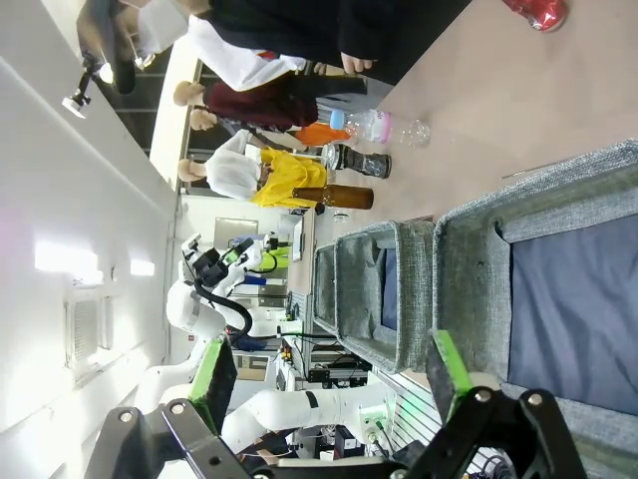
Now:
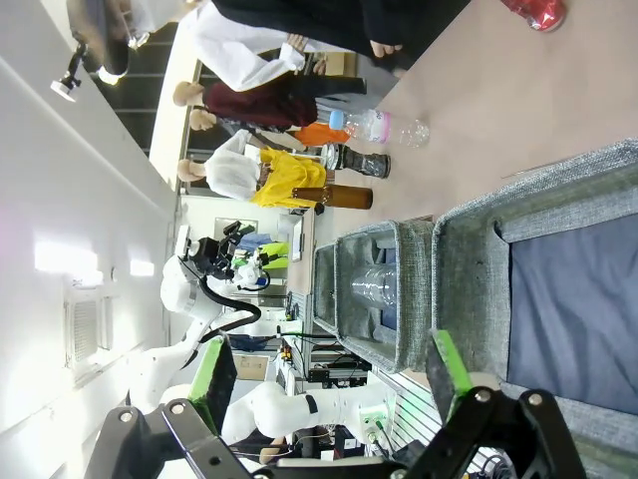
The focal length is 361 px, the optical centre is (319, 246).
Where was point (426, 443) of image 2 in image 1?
[426, 443]
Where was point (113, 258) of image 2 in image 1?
[113, 258]
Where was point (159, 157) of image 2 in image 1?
[159, 156]
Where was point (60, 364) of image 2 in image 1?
[60, 364]
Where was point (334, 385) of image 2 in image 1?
[334, 385]
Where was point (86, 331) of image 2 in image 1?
[86, 331]
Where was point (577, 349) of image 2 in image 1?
[578, 350]
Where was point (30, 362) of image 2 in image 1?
[30, 362]
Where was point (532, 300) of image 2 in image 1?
[533, 301]
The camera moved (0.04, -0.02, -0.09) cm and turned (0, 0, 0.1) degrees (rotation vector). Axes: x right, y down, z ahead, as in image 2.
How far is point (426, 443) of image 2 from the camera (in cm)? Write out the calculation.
In image 1: (426, 443)
Lens distortion: too large to triangulate
Depth ≈ 75.8 cm
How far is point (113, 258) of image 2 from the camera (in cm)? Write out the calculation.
In image 1: (113, 258)
Lens distortion: too large to triangulate
Depth ≈ 323.6 cm
